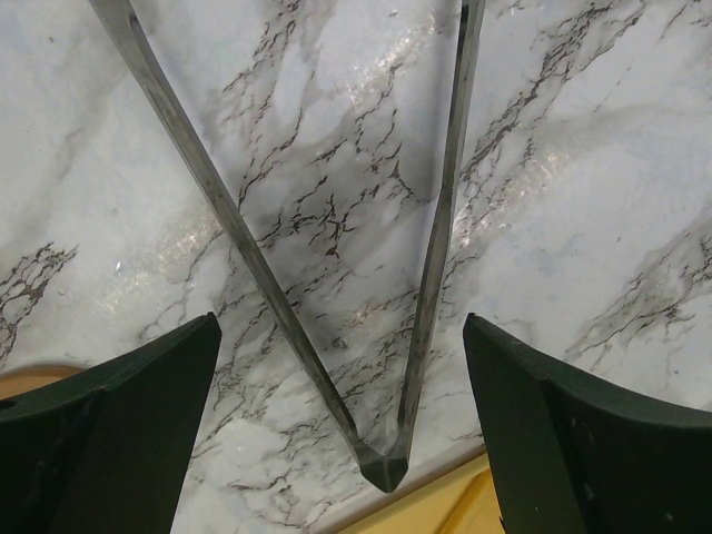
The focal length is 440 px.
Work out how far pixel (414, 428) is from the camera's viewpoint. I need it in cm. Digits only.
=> 21.4
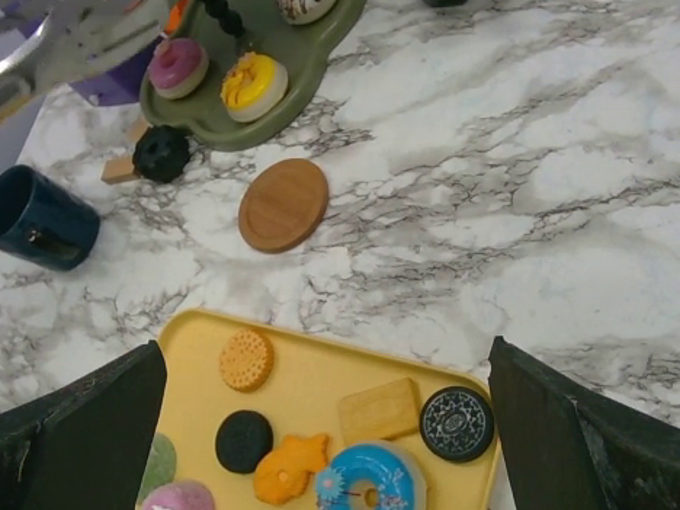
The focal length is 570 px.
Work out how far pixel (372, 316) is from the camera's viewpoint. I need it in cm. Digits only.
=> 41.9
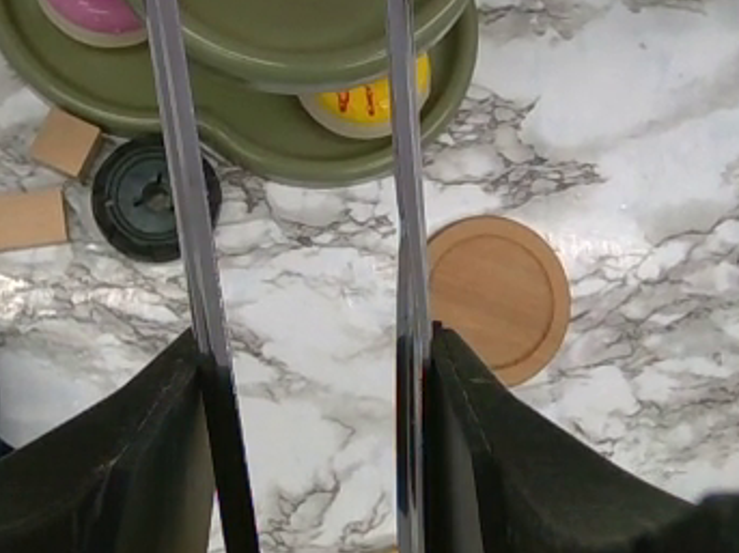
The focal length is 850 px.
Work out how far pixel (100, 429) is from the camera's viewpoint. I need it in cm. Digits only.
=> 9.7
